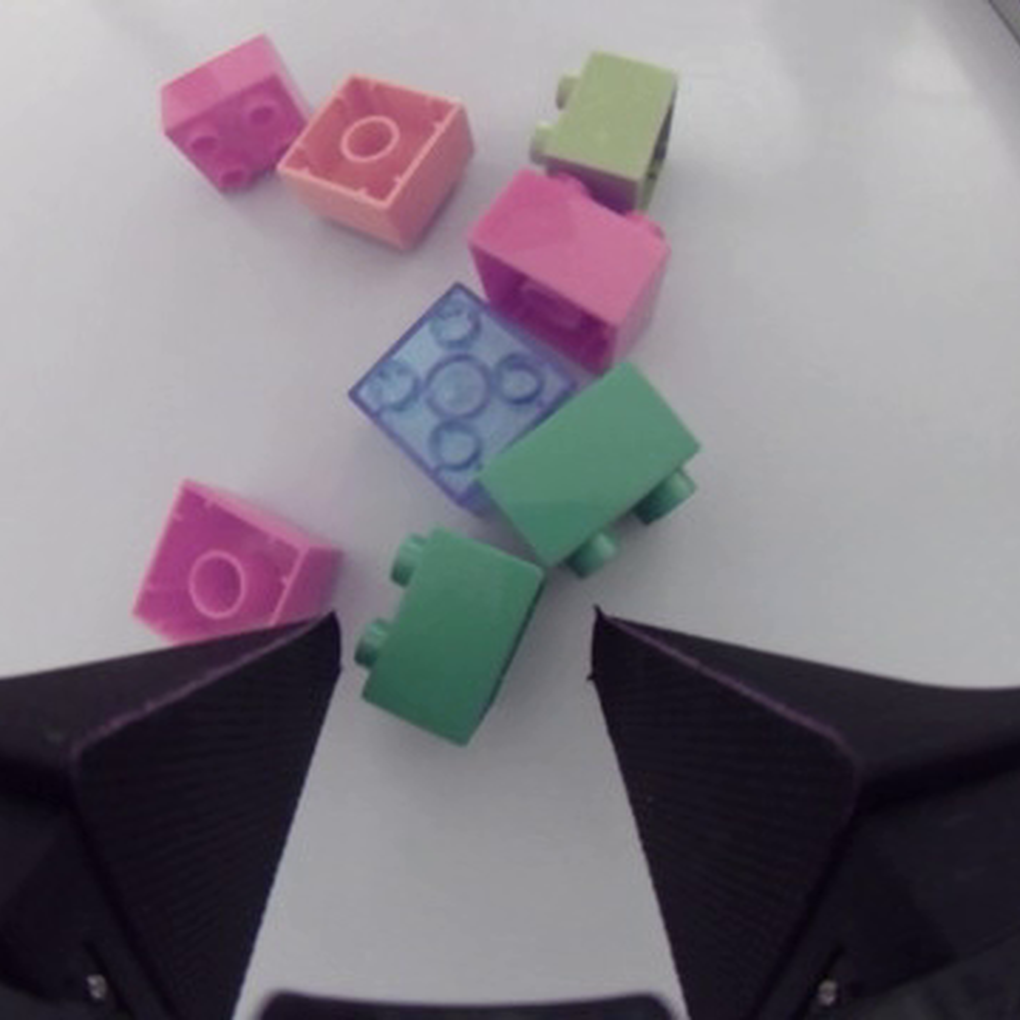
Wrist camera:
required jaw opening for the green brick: 0.8 in
